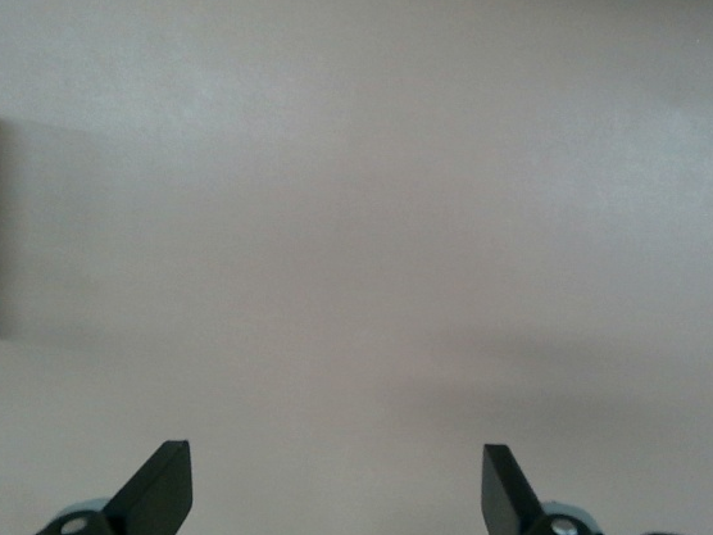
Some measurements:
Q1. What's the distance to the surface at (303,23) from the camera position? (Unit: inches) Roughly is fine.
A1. 21 inches

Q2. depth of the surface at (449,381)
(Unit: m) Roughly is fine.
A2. 0.59 meters

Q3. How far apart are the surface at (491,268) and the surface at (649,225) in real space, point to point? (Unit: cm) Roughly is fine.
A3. 19 centimeters

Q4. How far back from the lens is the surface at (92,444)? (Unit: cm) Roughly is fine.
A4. 61 centimeters

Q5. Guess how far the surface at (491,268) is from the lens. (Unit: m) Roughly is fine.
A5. 0.57 meters

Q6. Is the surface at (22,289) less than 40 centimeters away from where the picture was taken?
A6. no

